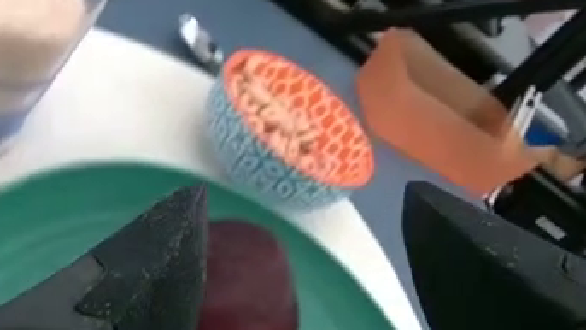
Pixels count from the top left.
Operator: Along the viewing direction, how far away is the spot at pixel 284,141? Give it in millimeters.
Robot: 370
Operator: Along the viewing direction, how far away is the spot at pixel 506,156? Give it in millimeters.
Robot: 588
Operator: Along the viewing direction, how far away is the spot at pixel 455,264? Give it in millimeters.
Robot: 87
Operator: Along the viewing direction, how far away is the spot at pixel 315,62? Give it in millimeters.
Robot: 613
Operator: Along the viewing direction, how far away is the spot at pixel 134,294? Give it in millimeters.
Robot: 65
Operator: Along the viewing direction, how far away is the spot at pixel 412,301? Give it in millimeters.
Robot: 414
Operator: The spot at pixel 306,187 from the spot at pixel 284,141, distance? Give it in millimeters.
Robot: 50
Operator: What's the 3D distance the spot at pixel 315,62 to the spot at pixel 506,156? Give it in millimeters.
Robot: 223
